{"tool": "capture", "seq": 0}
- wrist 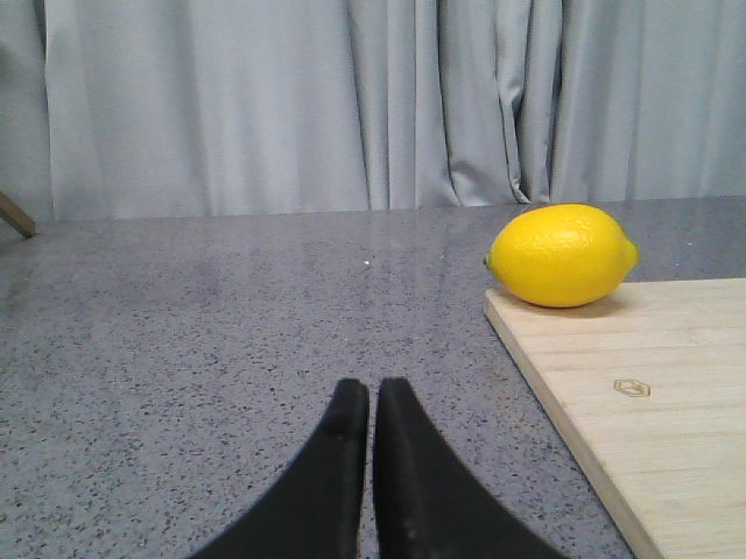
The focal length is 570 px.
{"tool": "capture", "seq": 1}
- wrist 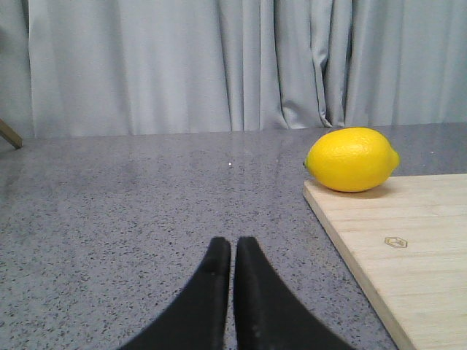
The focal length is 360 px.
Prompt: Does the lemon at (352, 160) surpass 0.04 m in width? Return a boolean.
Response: true

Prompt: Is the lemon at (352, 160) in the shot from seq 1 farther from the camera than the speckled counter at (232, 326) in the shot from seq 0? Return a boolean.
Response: false

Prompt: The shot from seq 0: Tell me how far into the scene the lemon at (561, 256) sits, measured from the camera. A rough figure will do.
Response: roughly 0.34 m

